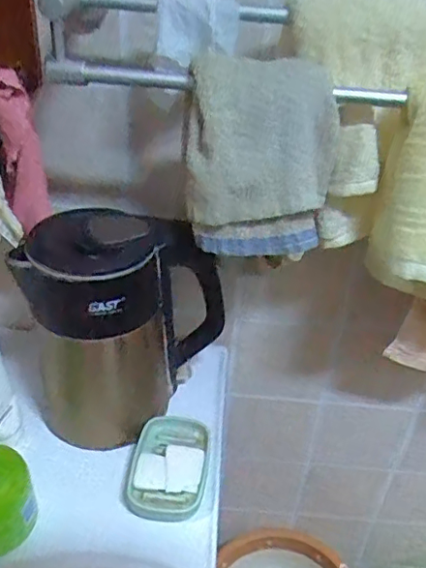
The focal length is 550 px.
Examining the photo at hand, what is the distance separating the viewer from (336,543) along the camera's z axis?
99.3 cm

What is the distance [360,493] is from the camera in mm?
940

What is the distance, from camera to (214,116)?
1.583ft

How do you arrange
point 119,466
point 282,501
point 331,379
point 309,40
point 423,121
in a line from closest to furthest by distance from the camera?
point 423,121 < point 309,40 < point 119,466 < point 331,379 < point 282,501

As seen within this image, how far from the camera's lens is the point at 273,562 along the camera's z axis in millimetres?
976

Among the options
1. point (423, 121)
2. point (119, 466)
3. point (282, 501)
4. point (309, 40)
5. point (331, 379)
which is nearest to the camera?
point (423, 121)

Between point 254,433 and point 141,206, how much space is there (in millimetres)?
421

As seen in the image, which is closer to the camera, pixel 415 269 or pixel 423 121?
pixel 423 121

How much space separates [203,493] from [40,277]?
11.16 inches

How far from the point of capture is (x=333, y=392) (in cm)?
82.5

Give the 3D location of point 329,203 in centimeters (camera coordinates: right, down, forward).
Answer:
(11.8, -8.1, 55.8)

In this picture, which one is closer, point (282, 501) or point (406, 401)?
point (406, 401)

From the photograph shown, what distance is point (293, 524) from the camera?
0.988 meters

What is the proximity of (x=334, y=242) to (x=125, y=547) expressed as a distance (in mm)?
387

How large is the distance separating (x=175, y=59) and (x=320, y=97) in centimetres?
15.0

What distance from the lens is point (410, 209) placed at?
509mm

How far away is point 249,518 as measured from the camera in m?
0.980

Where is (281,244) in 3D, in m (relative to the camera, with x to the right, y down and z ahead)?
(0.065, -0.037, 0.523)

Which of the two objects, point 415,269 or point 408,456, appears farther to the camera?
point 408,456

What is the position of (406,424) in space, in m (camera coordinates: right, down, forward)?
(0.307, 0.223, 0.849)

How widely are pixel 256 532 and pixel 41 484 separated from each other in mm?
550

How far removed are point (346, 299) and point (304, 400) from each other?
21.8cm

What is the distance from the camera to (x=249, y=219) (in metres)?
0.520
